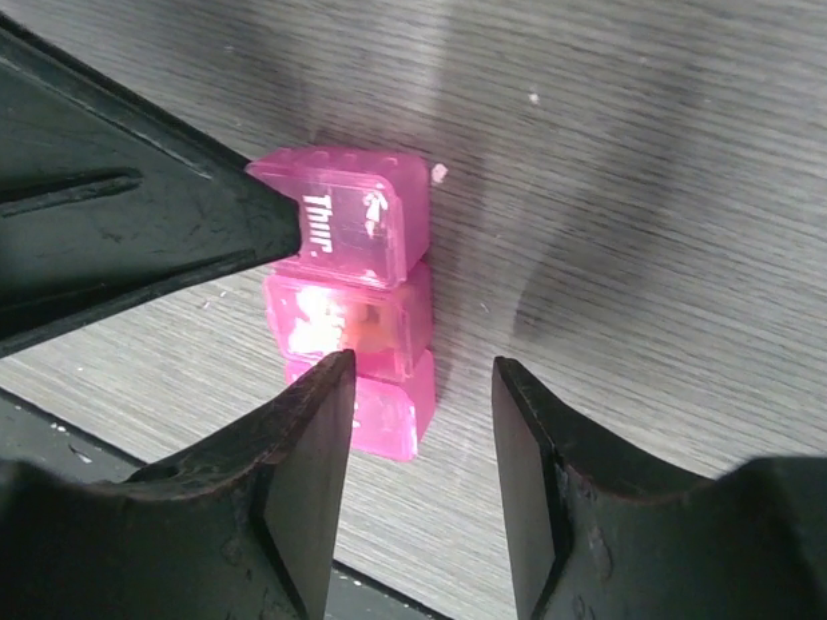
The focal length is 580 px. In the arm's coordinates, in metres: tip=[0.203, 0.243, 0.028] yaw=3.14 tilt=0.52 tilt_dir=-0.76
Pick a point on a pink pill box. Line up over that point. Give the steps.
Pink pill box: at (326, 316)
Going straight down, the gripper lands at: (419, 366)
Error right in the picture ~ -0.022 m
Error up in the picture ~ 0.013 m
Picture right, in the arm's axes = (cos(yaw), sin(yaw)) = (cos(3.14), sin(3.14)) = (-1.000, 0.002)
Picture up, in the arm's axes = (-sin(yaw), cos(yaw)) = (-0.002, -1.000)
Move = error right * picture right + error up * picture up = -0.022 * (-1.000, 0.002) + 0.013 * (-0.002, -1.000) = (0.022, -0.013) m
Target = tip + move = (0.203, 0.243) + (0.022, -0.013) = (0.225, 0.230) m
Distance to move = sqrt(0.022**2 + (-0.013)**2) = 0.026 m
Lined up before the move (within 0.02 m)? 0.026 >= 0.02, so no
